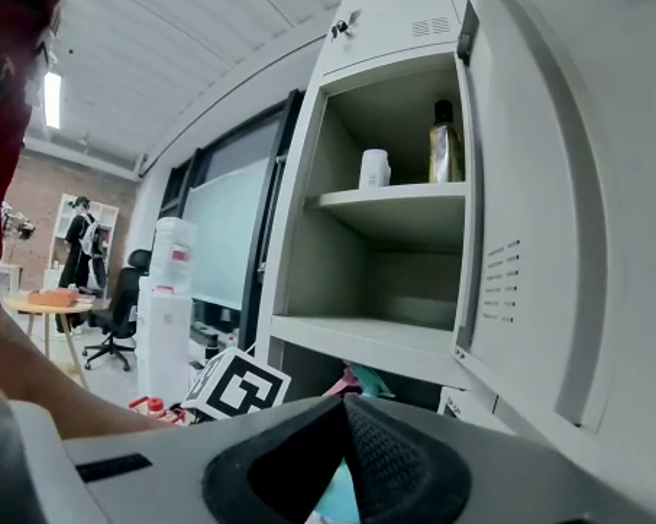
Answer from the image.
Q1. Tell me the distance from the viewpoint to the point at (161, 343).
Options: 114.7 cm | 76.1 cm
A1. 114.7 cm

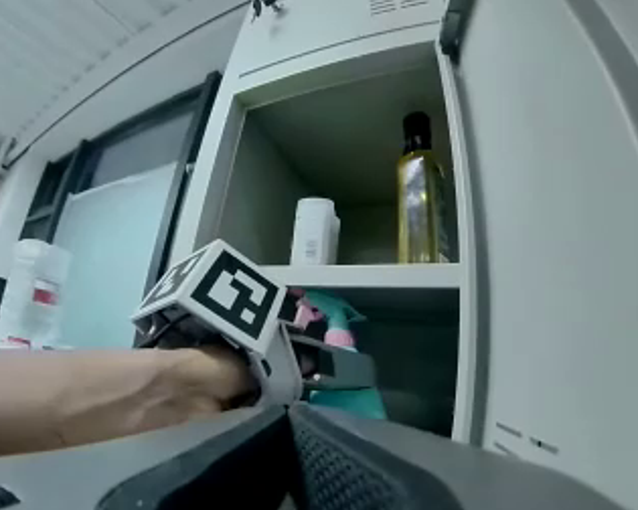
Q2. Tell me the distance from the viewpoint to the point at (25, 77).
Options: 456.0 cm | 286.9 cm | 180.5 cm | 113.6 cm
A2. 180.5 cm

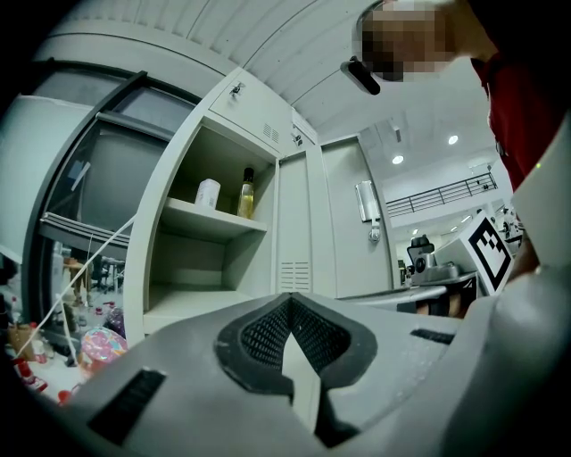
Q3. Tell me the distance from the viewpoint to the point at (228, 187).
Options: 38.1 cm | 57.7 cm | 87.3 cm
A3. 57.7 cm

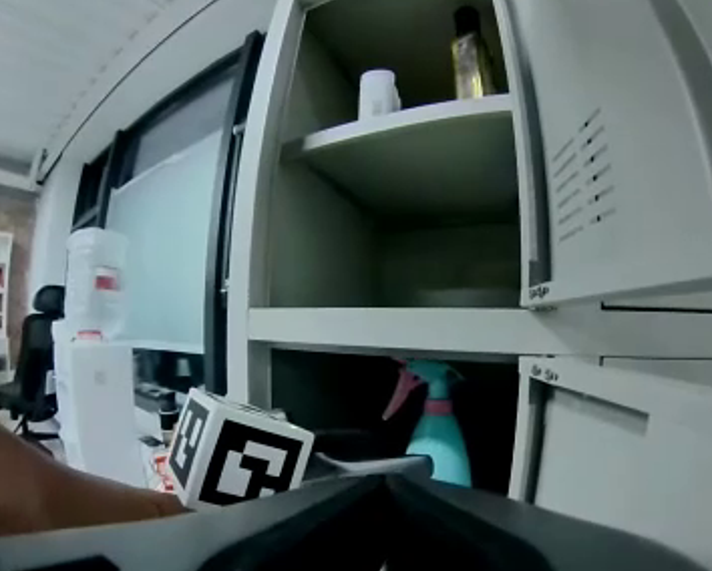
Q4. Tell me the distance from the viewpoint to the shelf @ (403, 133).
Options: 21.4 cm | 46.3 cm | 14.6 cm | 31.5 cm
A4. 31.5 cm

